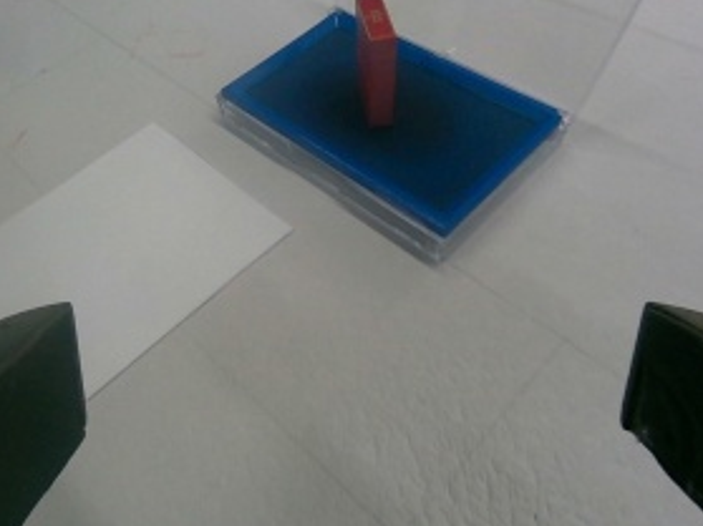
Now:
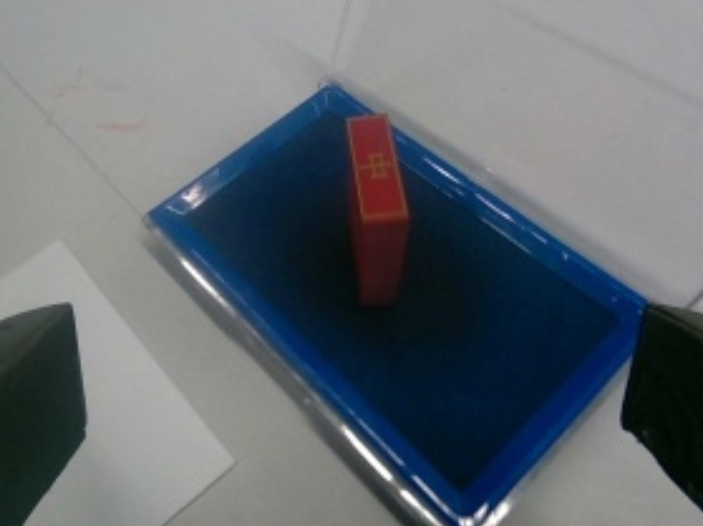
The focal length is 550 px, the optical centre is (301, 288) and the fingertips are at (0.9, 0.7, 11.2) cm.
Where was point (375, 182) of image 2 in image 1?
[375, 24]
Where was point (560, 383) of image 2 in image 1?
[500, 155]
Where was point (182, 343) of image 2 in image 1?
[249, 171]
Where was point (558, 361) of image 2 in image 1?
[497, 144]
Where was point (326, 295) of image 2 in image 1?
[346, 124]
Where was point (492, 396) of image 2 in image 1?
[458, 165]
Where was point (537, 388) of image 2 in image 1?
[486, 158]
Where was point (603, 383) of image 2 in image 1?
[526, 153]
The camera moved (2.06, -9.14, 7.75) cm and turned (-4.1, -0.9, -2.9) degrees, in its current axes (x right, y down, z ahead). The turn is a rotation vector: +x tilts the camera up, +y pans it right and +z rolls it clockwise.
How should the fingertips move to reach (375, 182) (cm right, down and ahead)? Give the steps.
Match in image 1: (375, 24)
Lens distortion: small
With the camera's turn undone = (375, 24) rotated by (4.1, 0.9, 2.9) degrees = (402, -22)
Disparity in y = -22 - 182 = -204 px
Pixels from centre = -22 - 288 = -310 px
Depth = (focal length × move down - pixels from centre × move ahead) / disparity = (550 × (-9.14) - (-310) × 7.75) / (-204) = (-5027 - (-2402.5)) / (-204) = -2624.5 / (-204) = 12.9 cm
Right of the camera = (x - centre x) × depth / focal length = (375 - 301) × 12.9 / 550 = 1.7 cm
Down from the camera = (y - centre y) × depth / focal length = (182 - 288) × 12.9 / 550 = -2.5 cm
From the fingertips = (right, down, depth) - fingertips = (1.7, -2.5, 12.9) - (0.9, 0.7, 11.2) = (0.8, -3.2, 1.7) cm
If I closed now, would that point be between the fingertips? no
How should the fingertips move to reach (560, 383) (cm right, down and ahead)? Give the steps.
Match in image 1: (500, 155)
Lens distortion: small
With the camera's turn undone = (500, 155) rotated by (4.1, 0.9, 2.9) degrees = (522, 122)
Disparity in y = 122 - 383 = -261 px
Pixels from centre = 122 - 288 = -166 px
Depth = (focal length × move down - pixels from centre × move ahead) / disparity = (550 × (-9.14) - (-166) × 7.75) / (-261) = (-5027 - (-1286.5)) / (-261) = -3740.5 / (-261) = 14.3 cm
Right of the camera = (x - centre x) × depth / focal length = (560 - 301) × 14.3 / 550 = 6.7 cm
Down from the camera = (y - centre y) × depth / focal length = (383 - 288) × 14.3 / 550 = 2.5 cm
From the fingertips = (right, down, depth) - fingertips = (6.7, 2.5, 14.3) - (0.9, 0.7, 11.2) = (5.8, 1.8, 3.1) cm
If I closed now, would that point be between the fingertips? no
